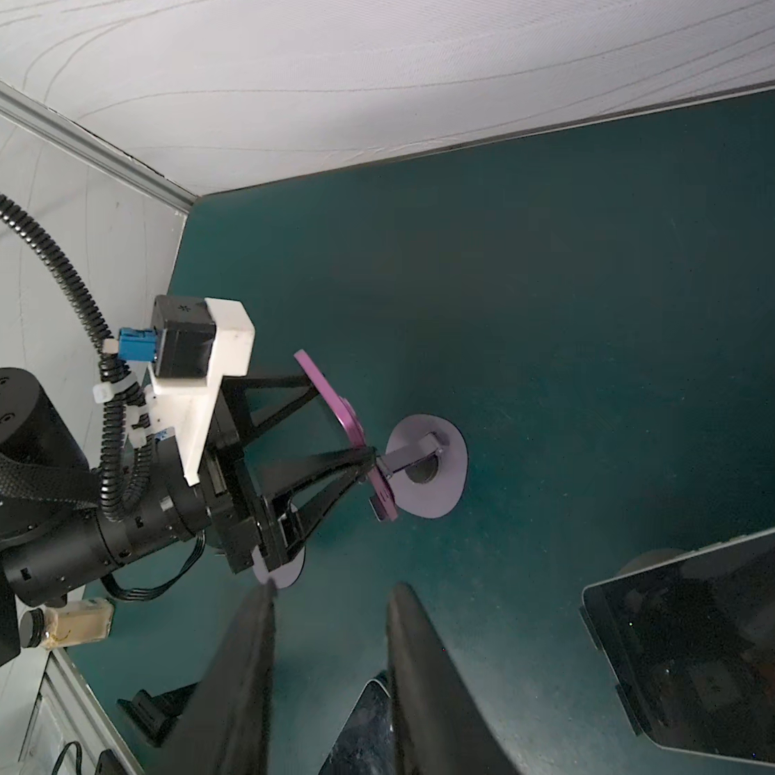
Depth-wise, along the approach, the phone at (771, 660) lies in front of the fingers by 5.1 centimeters.
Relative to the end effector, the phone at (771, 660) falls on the right.
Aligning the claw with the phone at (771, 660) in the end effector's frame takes 17.5 centimeters right and 9.7 centimeters down.
